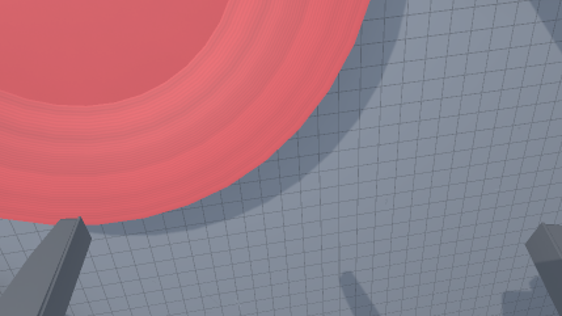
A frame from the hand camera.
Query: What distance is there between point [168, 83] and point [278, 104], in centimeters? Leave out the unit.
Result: 5
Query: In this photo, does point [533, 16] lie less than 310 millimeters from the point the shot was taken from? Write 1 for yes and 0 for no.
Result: 1
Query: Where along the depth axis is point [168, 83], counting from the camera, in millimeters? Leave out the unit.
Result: 197
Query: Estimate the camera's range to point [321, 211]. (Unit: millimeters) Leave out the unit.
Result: 252
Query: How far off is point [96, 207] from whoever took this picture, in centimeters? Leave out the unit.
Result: 20
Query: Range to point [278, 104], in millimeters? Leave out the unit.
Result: 196
